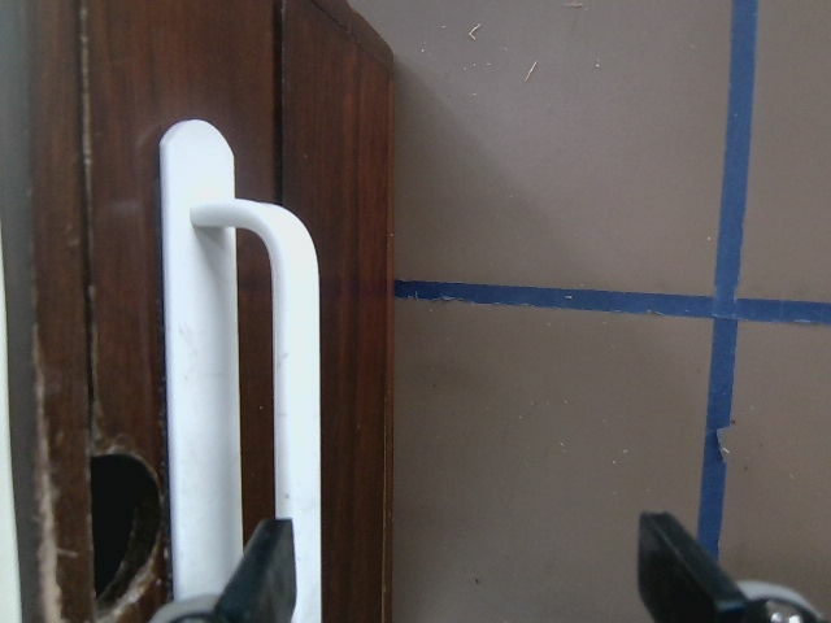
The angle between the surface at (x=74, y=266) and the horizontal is 87°.
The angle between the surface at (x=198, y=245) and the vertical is 6°.
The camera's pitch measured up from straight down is 20°.
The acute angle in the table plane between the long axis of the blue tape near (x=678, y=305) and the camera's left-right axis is 2°.
